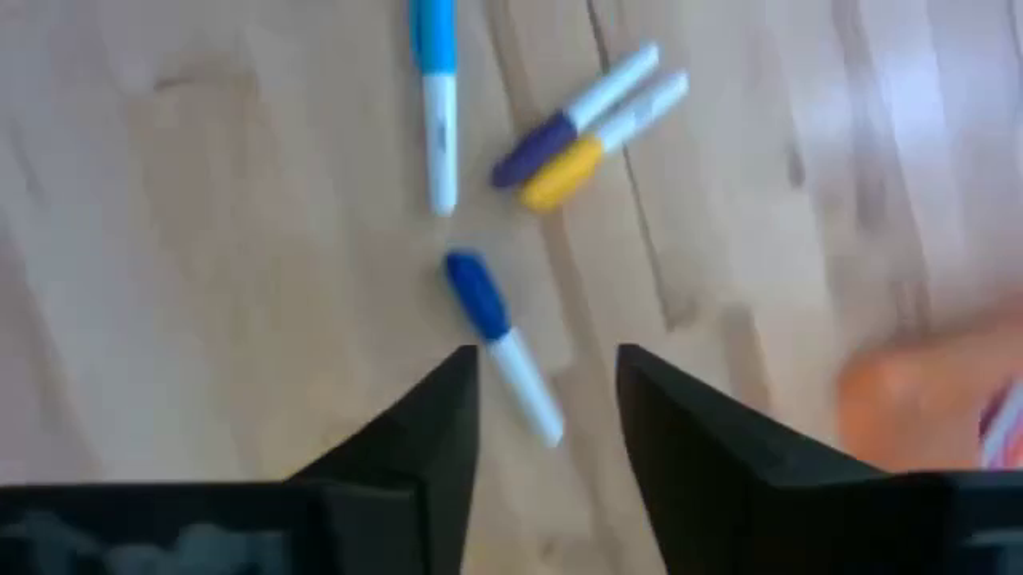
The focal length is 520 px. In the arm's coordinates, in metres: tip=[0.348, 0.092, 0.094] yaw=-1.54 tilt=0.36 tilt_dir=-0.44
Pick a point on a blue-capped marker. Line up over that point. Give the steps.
Blue-capped marker: at (470, 280)
Spot straight below the gripper: (492, 325)
Offset right in the picture ≈ -0.008 m
Offset up in the picture ≈ 0.017 m
Picture right, in the arm's axes = (cos(yaw), sin(yaw)) = (cos(-1.54), sin(-1.54)) = (0.031, -1.000)
Picture up, in the arm's axes = (-sin(yaw), cos(yaw)) = (1.000, 0.031)
Move = offset right × picture right + offset up × picture up = -0.008 × (0.031, -1.000) + 0.017 × (1.000, 0.031) = (0.017, 0.009) m
Target = tip + move = (0.348, 0.092) + (0.017, 0.009) = (0.365, 0.101) m
Distance to move = √(0.017² + 0.009²) = 0.019 m
Lined up before moving (within 0.02 m)? 0.019 < 0.02, so yes
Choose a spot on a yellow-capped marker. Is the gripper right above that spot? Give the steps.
Yellow-capped marker: at (560, 178)
Spot straight below the gripper: (492, 325)
Offset right in the picture ≈ 0.026 m
Offset up in the picture ≈ 0.057 m
Picture right, in the arm's axes = (cos(yaw), sin(yaw)) = (cos(-1.54), sin(-1.54)) = (0.031, -1.000)
Picture up, in the arm's axes = (-sin(yaw), cos(yaw)) = (1.000, 0.031)
Move = offset right × picture right + offset up × picture up = 0.026 × (0.031, -1.000) + 0.057 × (1.000, 0.031) = (0.058, -0.024) m
Target = tip + move = (0.348, 0.092) + (0.058, -0.024) = (0.406, 0.068) m
Distance to move = √(0.058² + (-0.024)²) = 0.063 m
Lined up (within 0.02 m)? 0.063 ≥ 0.02, so no
